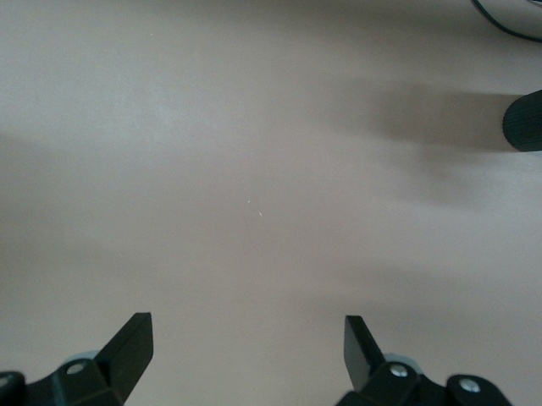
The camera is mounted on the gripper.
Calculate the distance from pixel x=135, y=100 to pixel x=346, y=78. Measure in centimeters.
36.6 cm.
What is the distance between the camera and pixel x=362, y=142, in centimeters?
56.2 cm.
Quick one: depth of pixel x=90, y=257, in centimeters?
59.5 cm.
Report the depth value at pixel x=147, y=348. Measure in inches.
5.7 in.
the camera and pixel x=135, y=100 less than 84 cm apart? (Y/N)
Y.
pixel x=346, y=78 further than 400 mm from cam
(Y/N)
Y.
